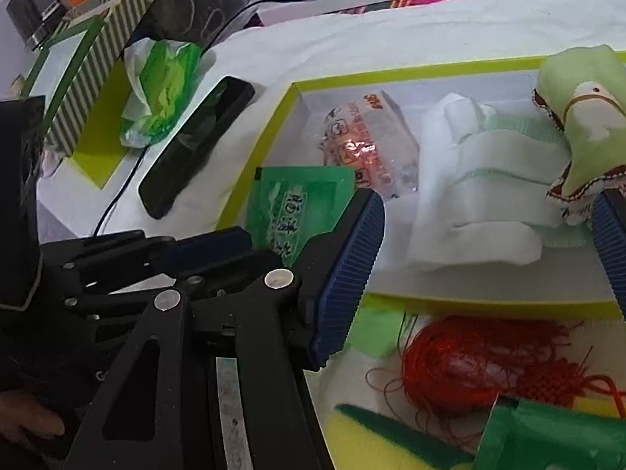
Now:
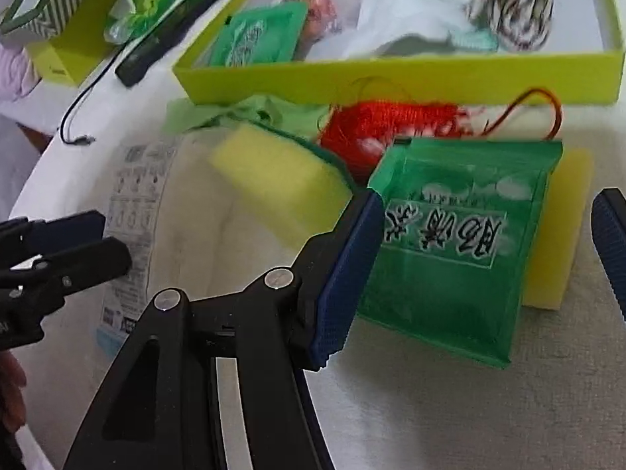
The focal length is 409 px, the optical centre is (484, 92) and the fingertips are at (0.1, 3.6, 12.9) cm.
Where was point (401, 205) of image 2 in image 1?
out of view
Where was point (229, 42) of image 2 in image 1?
[265, 211]
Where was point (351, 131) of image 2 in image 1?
[434, 359]
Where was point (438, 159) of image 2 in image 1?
[554, 434]
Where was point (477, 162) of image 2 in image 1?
[599, 447]
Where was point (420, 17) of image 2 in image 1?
[501, 224]
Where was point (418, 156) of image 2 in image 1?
[530, 426]
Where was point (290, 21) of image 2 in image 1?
[336, 193]
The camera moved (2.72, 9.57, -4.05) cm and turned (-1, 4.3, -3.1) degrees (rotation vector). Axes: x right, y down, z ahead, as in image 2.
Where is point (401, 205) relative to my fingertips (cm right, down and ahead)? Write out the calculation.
Same point in image 1: out of view, so can't triangulate
Estimated depth ≈ 13.5 cm
Right of the camera ≈ -2.9 cm
Down from the camera ≈ 3.9 cm
Offset = (right, down, depth) - fingertips = (-2.9, 3.9, 13.5) - (0.1, 3.6, 12.9) = (-3.0, 0.3, 0.6) cm
Between the fingers? maybe
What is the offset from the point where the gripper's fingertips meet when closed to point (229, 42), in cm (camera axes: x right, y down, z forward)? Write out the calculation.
Same point in image 1: (265, 211)
Lens distortion: too large to triangulate
Estimated depth ≈ 25.0 cm
Right of the camera ≈ -18.3 cm
Down from the camera ≈ -3.5 cm
Offset = (right, down, depth) - fingertips = (-18.3, -3.5, 25.0) - (0.1, 3.6, 12.9) = (-18.4, -7.1, 12.1) cm
Between the fingers? no
